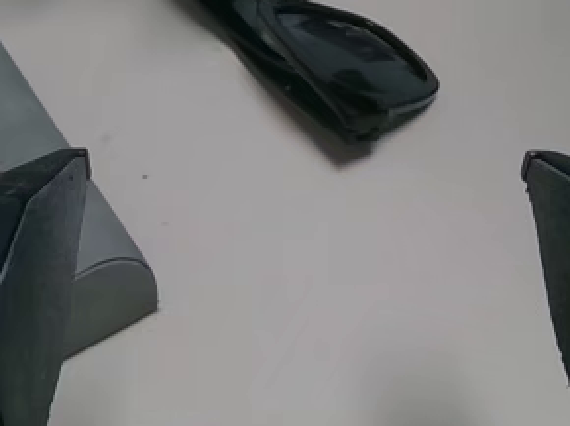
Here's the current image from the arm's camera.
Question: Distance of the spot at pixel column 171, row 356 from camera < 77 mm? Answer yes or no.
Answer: No

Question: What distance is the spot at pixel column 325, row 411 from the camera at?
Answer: 177 mm

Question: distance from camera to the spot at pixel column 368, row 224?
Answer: 214 mm

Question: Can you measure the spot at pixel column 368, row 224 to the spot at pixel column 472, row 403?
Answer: 57 mm

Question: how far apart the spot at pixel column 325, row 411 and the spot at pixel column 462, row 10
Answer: 169 mm

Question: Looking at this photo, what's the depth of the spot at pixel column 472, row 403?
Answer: 176 mm

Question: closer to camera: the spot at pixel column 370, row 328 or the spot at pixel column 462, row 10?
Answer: The spot at pixel column 370, row 328

